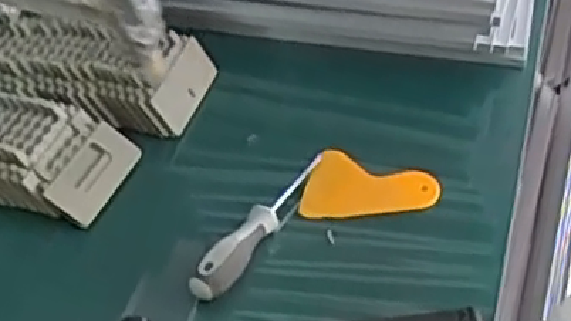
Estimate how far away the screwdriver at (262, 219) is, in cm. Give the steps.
Edge pixels: (320, 153), (195, 298)
Real size parallel to the image plane ~ 14.3 cm
Apparent size = sqrt((320 - 195)**2 + (298 - 153)**2) = 191 px
Focal length ~ 860 px
Distance = focal length * real size / apparent size = 860 * 14.3 / 191 = 64.4 cm
